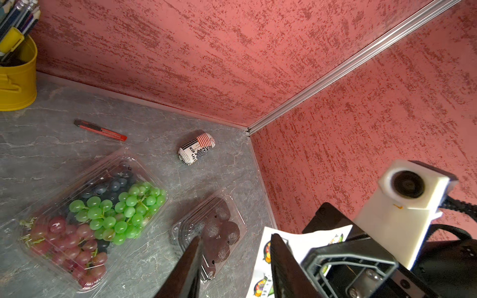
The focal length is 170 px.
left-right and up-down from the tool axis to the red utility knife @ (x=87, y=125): Left 337 millimetres / down 40 millimetres.
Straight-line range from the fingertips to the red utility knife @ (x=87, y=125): 450 millimetres.
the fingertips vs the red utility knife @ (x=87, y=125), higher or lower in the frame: Lower.
